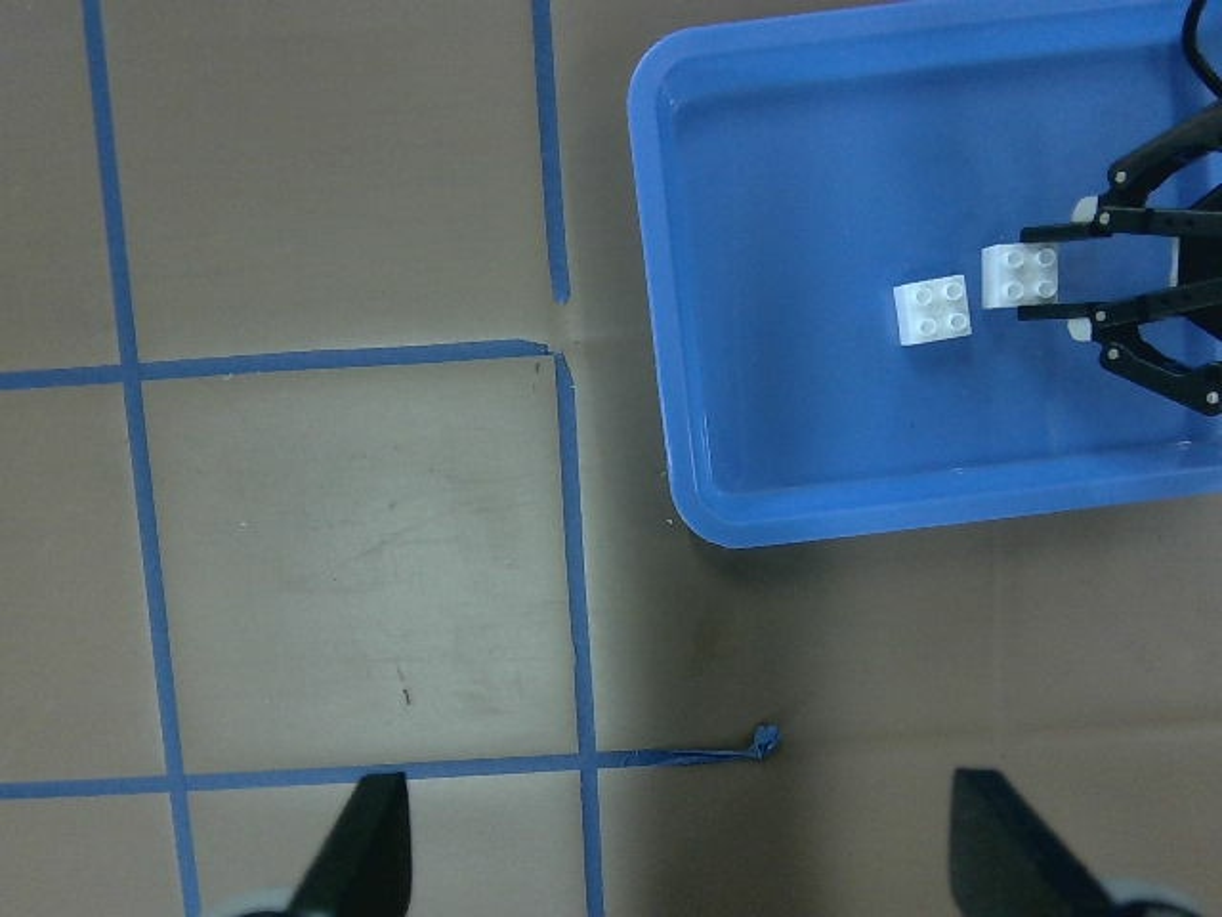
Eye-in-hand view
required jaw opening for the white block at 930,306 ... 3.6 centimeters.
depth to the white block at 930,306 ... 46.6 centimeters.
